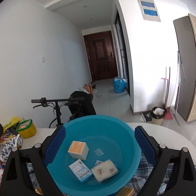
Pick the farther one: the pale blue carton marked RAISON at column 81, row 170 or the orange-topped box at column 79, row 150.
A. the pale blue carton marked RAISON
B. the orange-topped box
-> B
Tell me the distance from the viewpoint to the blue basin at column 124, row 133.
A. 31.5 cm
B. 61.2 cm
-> A
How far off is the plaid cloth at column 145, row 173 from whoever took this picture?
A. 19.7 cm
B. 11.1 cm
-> A
